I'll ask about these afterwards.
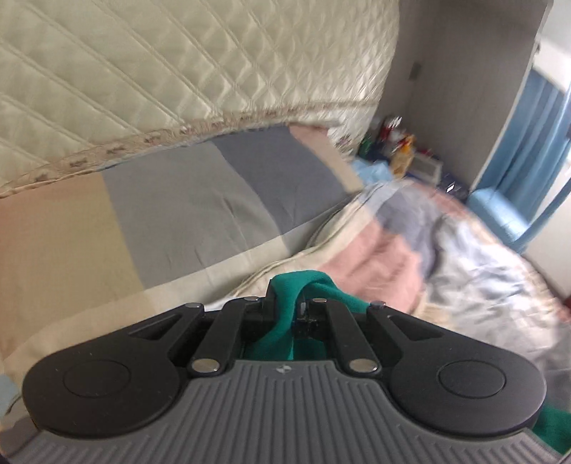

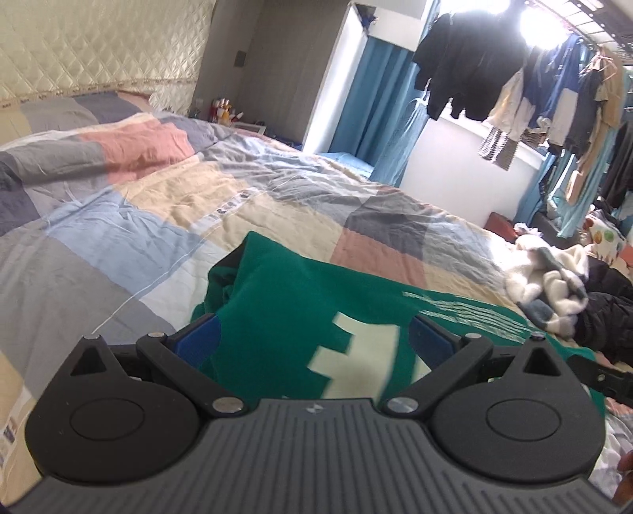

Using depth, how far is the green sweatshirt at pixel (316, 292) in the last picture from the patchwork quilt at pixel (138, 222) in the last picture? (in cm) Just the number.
32.8
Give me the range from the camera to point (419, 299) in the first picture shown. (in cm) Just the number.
38.2
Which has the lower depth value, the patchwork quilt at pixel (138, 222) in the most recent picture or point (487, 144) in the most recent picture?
patchwork quilt at pixel (138, 222) in the most recent picture
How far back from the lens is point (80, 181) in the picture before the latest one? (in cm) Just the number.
26.0
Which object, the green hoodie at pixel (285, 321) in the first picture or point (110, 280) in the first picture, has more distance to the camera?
point (110, 280) in the first picture
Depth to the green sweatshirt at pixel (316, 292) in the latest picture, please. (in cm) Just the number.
23.0
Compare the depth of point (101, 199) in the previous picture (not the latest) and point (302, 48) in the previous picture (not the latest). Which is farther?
point (302, 48) in the previous picture (not the latest)
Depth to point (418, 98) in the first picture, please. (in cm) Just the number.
102.3
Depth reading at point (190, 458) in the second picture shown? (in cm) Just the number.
4.1
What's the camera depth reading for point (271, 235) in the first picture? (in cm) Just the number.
33.2
